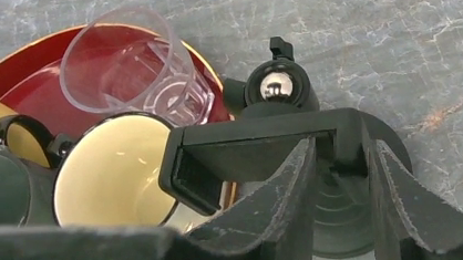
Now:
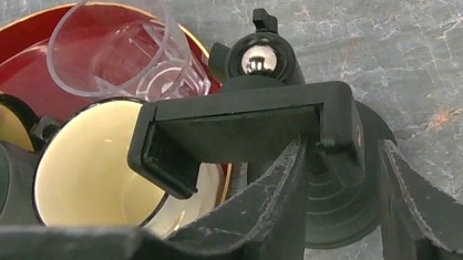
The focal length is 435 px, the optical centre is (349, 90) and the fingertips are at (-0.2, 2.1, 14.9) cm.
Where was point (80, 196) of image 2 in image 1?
[96, 206]
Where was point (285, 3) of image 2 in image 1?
[281, 16]
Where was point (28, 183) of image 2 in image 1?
[47, 197]
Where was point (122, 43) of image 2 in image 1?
[128, 61]
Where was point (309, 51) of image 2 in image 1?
[306, 60]
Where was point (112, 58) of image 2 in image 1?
[120, 75]
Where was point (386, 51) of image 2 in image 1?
[379, 56]
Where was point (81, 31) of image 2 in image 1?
[90, 51]
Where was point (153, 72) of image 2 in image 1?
[159, 87]
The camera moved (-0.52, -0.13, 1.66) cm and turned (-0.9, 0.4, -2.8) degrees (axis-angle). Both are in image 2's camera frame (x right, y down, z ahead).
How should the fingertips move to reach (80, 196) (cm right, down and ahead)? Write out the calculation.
Same point in image 1: (96, 206)
Lens distortion: small
With the camera's turn undone = (96, 206) rotated by (0.9, -0.4, 2.8) degrees = (88, 187)
Parallax in y = 187 - 196 = -9 px, too small to triangulate
Depth ≈ 26.3 cm
Right of the camera ≈ -16.5 cm
Down from the camera ≈ 6.5 cm
From the fingertips = (right, down, depth) - fingertips = (-16.5, 6.5, 26.3) - (-0.2, 2.1, 14.9) = (-16.3, 4.4, 11.4) cm
Between the fingers? no
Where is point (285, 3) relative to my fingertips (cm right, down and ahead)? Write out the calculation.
Same point in image 1: (281, 16)
Lens distortion: small
With the camera's turn undone = (281, 16) rotated by (0.9, -0.4, 2.8) degrees = (282, 6)
Parallax in x = 282 - 285 = -3 px, too small to triangulate
Depth ≈ 39.0 cm
Right of the camera = (x - centre x) · depth / focal length = (285 - 349) · 39.0 / 435 = -5.7 cm
Down from the camera = (y - centre y) · depth / focal length = (3 - 90) · 39.0 / 435 = -7.8 cm
From the fingertips = (right, down, depth) - fingertips = (-5.7, -7.8, 39.0) - (-0.2, 2.1, 14.9) = (-5.5, -9.9, 24.1) cm
Between the fingers? no
